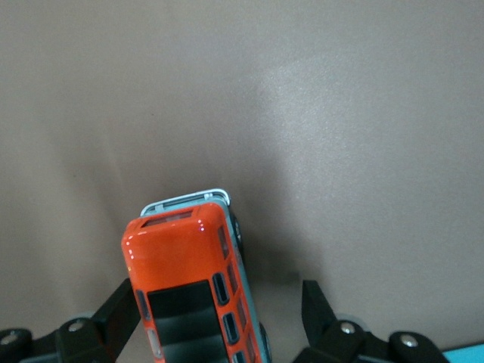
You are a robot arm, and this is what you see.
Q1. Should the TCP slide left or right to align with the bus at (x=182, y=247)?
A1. left

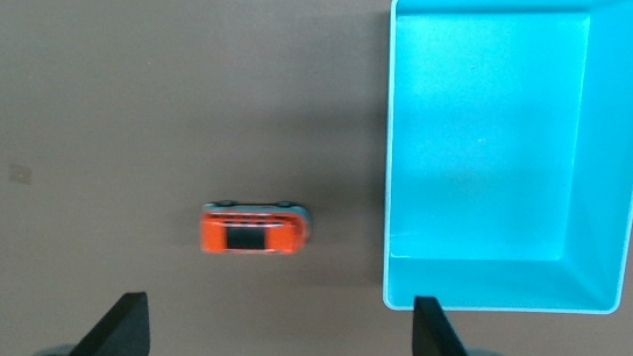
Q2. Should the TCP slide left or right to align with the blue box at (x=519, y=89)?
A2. right

